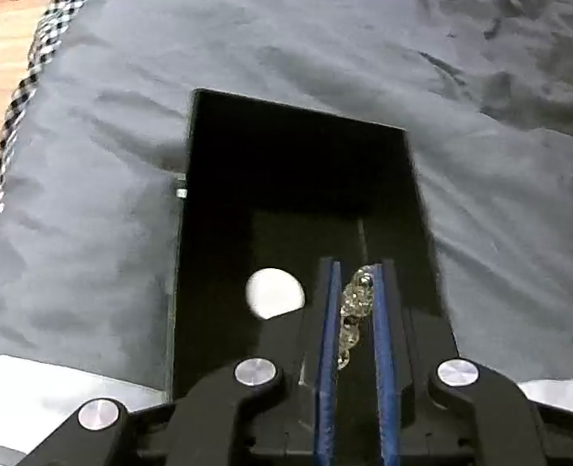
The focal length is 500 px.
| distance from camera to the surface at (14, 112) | 0.47m. |
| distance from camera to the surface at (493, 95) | 0.36m. |
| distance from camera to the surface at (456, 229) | 0.30m. |
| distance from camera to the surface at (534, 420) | 0.07m. |
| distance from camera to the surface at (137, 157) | 0.28m. |
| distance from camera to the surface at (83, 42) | 0.32m. |
